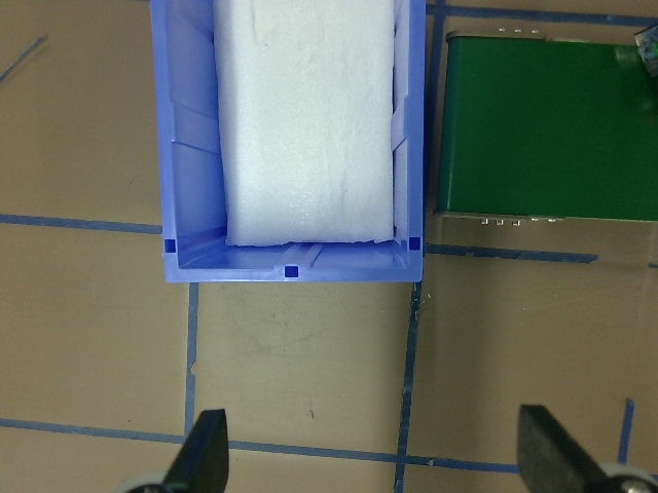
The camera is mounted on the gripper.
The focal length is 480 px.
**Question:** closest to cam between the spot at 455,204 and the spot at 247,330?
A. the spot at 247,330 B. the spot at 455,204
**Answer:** B

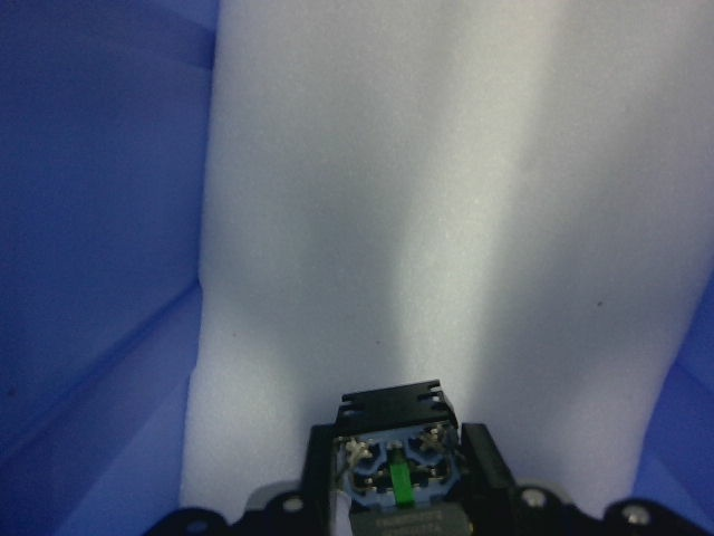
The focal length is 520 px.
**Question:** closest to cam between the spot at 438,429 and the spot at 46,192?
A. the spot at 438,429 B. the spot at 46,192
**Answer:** B

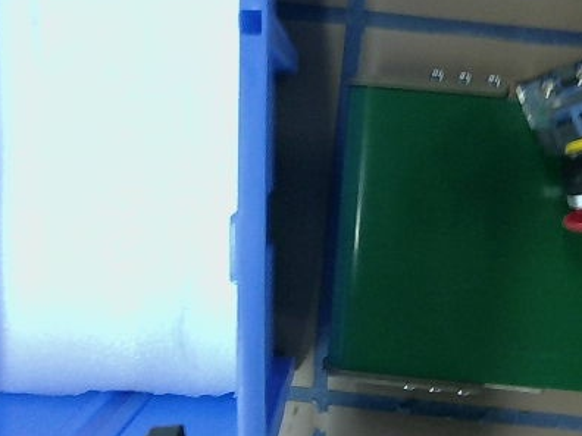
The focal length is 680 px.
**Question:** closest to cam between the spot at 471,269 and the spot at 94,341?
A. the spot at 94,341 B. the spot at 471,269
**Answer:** B

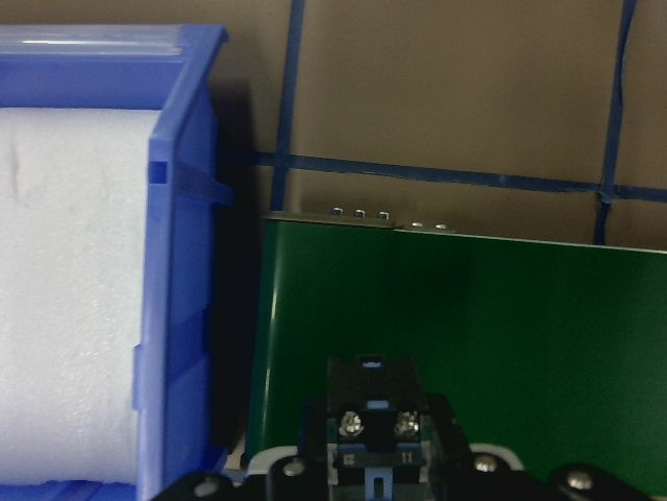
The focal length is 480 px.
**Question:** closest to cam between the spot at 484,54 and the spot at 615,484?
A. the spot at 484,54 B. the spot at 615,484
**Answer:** B

